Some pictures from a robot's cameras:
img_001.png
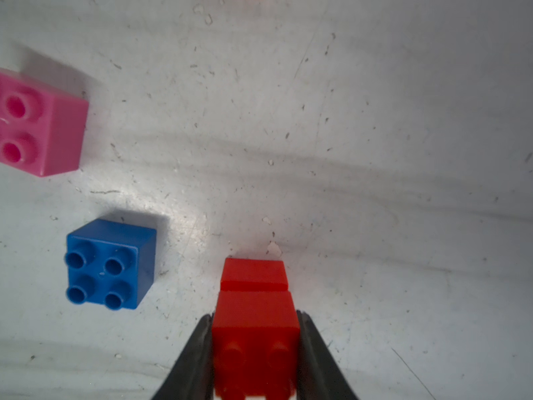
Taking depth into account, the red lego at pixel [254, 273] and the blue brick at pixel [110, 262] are 63 mm apart.
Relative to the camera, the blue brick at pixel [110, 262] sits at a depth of 94 mm.
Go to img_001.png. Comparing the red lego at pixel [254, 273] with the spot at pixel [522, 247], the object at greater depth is the spot at pixel [522, 247].
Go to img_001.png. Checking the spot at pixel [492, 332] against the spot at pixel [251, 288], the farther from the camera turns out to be the spot at pixel [492, 332].
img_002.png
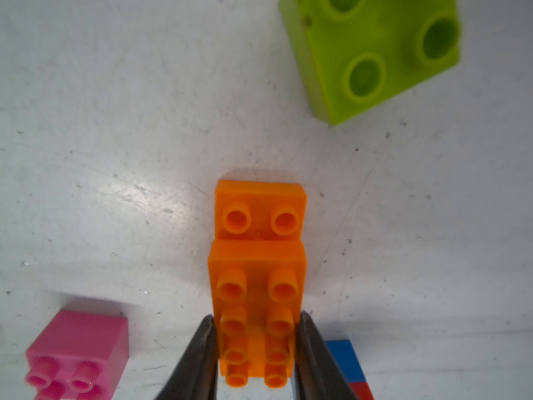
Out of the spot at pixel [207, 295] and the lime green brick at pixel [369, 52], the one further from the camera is the spot at pixel [207, 295].
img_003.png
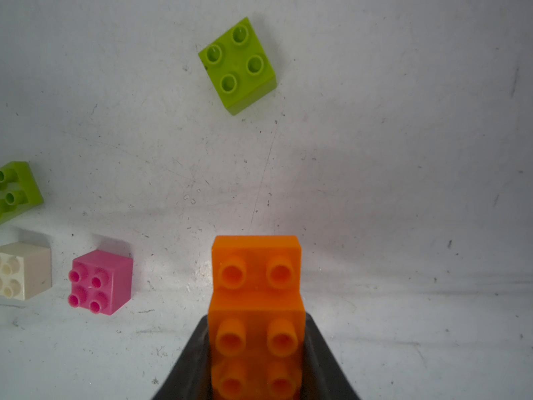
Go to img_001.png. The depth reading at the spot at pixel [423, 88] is 105 mm.
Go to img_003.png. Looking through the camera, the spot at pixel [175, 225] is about 153 mm away.
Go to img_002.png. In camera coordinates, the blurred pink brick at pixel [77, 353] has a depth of 87 mm.
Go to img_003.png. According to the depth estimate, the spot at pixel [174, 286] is 158 mm from the camera.
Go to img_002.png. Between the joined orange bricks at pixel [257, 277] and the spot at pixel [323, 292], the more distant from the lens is the spot at pixel [323, 292].
